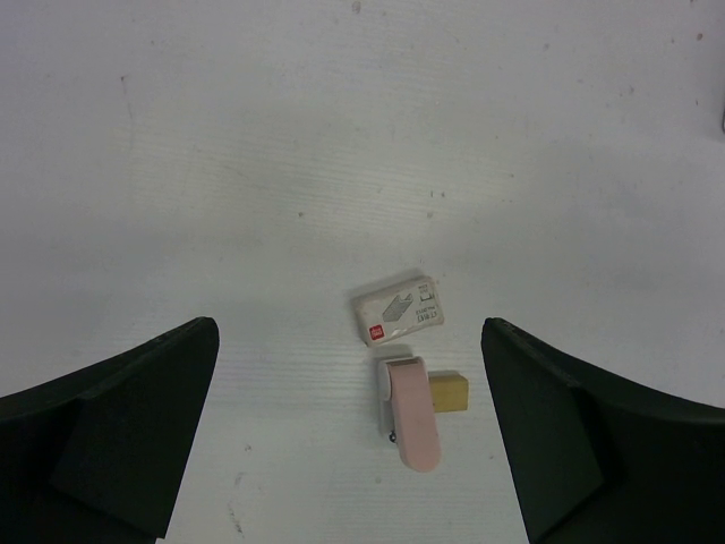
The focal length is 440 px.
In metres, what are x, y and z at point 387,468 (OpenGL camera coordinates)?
(0.016, -0.133, -0.307)

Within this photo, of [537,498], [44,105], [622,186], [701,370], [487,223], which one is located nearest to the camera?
[537,498]

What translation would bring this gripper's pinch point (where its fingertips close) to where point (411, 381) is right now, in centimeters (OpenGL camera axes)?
(3.4, -4.7, -12.1)

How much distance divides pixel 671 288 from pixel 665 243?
37mm

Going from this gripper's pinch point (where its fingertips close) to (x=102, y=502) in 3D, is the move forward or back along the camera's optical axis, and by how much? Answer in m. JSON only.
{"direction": "back", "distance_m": 0.064}

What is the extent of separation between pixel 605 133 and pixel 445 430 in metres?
0.242

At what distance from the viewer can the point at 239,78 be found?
0.850ft

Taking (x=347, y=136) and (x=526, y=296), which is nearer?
(x=347, y=136)

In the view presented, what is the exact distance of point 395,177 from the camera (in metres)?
0.286

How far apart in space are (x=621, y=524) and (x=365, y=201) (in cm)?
23.3

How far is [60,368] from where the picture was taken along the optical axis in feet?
0.836

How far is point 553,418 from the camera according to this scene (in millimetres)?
93

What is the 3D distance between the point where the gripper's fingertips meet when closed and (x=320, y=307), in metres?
0.137

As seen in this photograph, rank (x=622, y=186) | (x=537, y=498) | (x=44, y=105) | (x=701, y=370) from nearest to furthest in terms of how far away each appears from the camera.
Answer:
(x=537, y=498) → (x=44, y=105) → (x=622, y=186) → (x=701, y=370)

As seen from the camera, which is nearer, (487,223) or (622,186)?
(487,223)

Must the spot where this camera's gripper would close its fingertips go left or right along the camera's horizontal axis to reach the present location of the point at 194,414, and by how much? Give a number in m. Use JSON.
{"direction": "left", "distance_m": 0.045}

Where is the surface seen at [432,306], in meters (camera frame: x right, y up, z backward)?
(0.043, -0.018, -0.284)

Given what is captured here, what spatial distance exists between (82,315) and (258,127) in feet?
0.494

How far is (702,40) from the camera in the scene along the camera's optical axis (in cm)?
32.6

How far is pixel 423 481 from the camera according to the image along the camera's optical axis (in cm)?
31.3

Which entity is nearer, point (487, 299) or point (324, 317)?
point (324, 317)

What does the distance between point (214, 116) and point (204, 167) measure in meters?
0.030

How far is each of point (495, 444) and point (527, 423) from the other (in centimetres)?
23.8

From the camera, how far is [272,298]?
277 mm

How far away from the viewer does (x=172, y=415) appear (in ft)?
0.379

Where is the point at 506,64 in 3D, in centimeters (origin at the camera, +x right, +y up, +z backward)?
(9.5, 14.3, -29.5)

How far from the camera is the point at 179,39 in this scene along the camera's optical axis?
0.250 m
